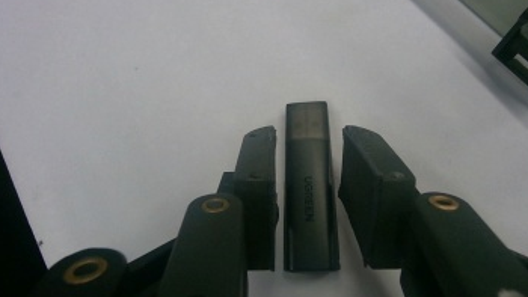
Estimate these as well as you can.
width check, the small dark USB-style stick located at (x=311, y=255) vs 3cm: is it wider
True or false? False.
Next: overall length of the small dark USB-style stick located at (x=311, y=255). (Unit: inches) Estimated 2.2in.
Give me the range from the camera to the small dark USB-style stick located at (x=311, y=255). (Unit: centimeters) 9.8cm.
